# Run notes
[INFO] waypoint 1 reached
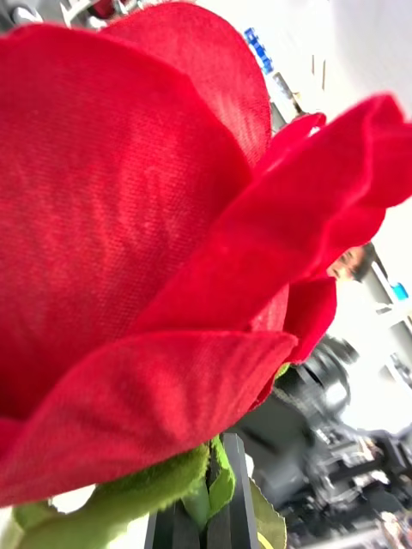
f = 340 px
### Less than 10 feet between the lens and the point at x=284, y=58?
no

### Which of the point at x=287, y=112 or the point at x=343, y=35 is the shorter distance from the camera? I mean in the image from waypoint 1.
point at x=343, y=35

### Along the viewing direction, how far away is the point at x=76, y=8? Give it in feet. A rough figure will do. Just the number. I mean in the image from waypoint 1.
14

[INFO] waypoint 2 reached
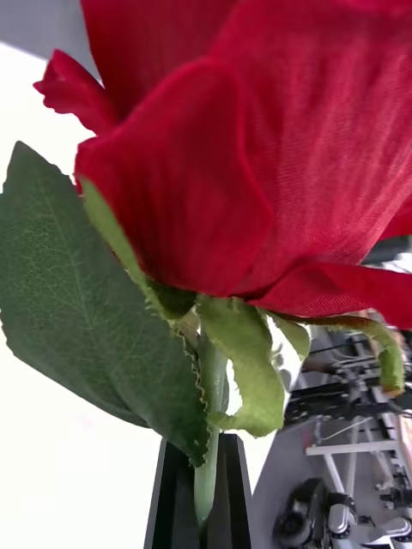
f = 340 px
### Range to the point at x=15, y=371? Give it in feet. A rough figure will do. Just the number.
1

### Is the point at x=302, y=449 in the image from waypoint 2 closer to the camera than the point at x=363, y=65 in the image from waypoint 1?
yes

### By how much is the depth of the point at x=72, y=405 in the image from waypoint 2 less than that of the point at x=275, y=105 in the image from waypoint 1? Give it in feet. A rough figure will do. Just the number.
16

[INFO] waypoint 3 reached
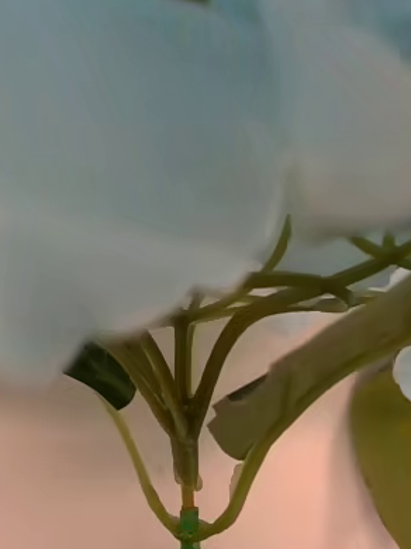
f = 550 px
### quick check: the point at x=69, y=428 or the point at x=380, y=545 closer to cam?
point at x=69, y=428

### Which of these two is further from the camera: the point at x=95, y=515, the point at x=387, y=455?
point at x=387, y=455

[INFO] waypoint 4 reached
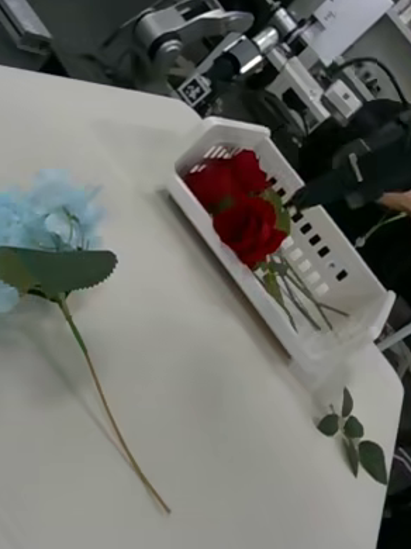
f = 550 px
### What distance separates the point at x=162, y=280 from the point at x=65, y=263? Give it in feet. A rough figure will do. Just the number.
1

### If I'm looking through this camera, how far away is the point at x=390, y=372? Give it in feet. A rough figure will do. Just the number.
4

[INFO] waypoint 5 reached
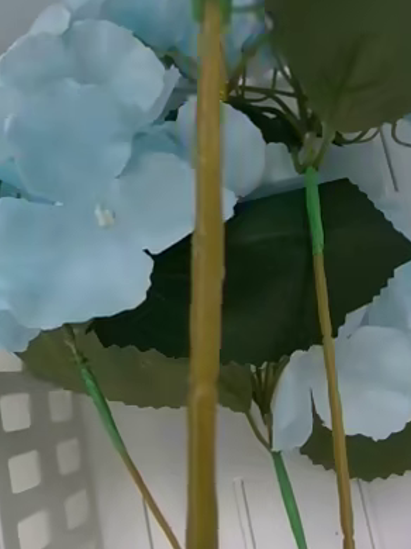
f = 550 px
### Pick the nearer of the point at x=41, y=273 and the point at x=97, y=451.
point at x=41, y=273

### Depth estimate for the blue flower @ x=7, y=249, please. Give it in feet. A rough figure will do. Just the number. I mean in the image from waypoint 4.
1

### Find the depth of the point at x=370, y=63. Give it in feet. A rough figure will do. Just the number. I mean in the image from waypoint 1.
12

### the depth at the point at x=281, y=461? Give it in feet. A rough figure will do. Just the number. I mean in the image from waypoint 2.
8

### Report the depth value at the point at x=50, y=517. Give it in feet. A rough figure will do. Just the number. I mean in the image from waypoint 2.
1

